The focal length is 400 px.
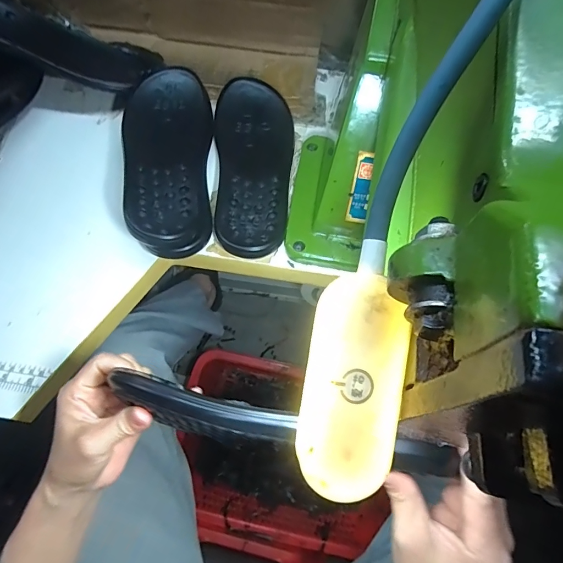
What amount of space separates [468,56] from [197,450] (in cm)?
108.4

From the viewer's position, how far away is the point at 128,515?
43.5 cm

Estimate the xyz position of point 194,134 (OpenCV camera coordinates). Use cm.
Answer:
(-11.2, -18.9, 51.4)

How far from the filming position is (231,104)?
1.794ft

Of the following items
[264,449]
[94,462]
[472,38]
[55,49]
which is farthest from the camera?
[264,449]

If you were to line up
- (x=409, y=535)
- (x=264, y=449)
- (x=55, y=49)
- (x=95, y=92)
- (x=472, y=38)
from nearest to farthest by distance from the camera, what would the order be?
1. (x=472, y=38)
2. (x=409, y=535)
3. (x=55, y=49)
4. (x=95, y=92)
5. (x=264, y=449)

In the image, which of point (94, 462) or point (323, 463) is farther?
point (94, 462)

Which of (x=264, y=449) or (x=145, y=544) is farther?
(x=264, y=449)

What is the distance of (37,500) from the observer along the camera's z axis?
12.49 inches

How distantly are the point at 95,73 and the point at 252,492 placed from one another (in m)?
0.975

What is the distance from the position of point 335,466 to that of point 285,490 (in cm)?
99.0

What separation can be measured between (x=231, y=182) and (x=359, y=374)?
0.393 metres

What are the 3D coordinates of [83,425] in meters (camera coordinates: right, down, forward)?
(-0.154, 0.112, 0.312)

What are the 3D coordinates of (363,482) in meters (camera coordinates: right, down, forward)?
(0.028, 0.068, 0.134)

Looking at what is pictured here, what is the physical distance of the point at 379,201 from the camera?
0.140m

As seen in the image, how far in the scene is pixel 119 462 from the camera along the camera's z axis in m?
0.345

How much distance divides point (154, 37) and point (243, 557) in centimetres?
116.2

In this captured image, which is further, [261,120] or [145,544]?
[261,120]

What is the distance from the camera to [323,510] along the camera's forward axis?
99.4 centimetres

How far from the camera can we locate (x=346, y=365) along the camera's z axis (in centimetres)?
13.5

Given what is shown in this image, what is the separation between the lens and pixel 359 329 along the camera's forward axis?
0.444ft

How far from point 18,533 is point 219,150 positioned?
1.440 ft

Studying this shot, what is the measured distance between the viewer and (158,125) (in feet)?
1.650
